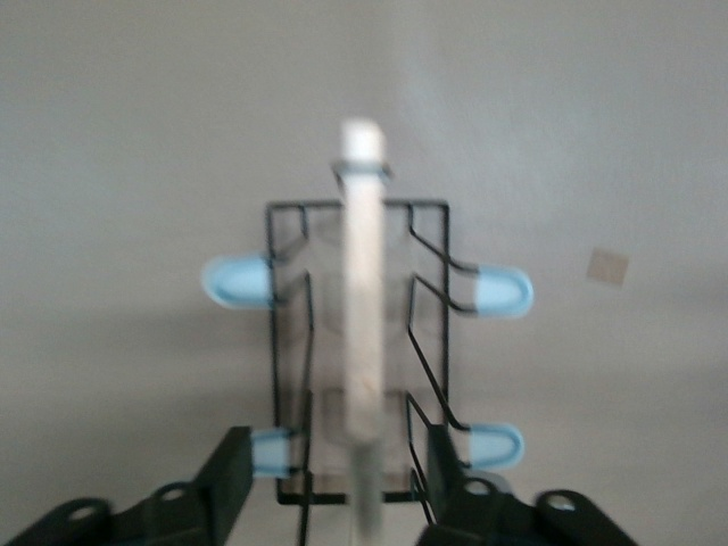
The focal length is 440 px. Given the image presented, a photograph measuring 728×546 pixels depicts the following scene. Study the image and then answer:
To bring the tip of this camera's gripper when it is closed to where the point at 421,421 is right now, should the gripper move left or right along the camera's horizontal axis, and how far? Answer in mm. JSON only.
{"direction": "right", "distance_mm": 52}

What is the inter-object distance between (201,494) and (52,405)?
11.72 inches

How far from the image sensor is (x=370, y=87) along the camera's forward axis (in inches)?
12.54

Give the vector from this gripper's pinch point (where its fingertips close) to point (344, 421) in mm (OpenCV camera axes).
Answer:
(-8, 49, 177)

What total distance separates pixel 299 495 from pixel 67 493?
0.596ft

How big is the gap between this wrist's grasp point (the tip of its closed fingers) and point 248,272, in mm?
156

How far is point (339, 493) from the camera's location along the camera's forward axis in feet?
1.135

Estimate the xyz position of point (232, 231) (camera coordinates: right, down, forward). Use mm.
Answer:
(-100, -34, 326)

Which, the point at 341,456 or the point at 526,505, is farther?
the point at 341,456

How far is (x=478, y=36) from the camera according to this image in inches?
12.47

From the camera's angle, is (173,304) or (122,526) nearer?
(122,526)

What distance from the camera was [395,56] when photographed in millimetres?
317

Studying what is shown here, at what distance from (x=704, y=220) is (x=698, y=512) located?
23.5 cm

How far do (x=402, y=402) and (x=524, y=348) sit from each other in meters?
0.103

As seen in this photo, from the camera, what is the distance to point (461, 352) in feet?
1.109

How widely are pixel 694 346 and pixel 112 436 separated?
0.459 metres

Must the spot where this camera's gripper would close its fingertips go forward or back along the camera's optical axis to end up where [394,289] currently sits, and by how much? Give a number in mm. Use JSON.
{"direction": "forward", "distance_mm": 168}

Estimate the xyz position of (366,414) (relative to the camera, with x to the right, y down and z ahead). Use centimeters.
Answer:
(0.0, 5.7, 18.3)

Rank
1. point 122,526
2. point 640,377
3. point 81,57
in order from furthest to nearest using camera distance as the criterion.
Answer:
point 640,377, point 81,57, point 122,526

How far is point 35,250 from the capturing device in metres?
0.324

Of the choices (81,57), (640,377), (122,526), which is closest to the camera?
(122,526)

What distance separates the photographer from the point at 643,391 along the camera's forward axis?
1.128 feet

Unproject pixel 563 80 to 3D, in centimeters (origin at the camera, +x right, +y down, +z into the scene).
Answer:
(14.4, -14.5, 32.1)

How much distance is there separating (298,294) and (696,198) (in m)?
0.310

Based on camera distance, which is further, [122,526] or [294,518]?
[294,518]

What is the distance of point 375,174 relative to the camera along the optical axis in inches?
7.33

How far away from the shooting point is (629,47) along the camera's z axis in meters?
0.320
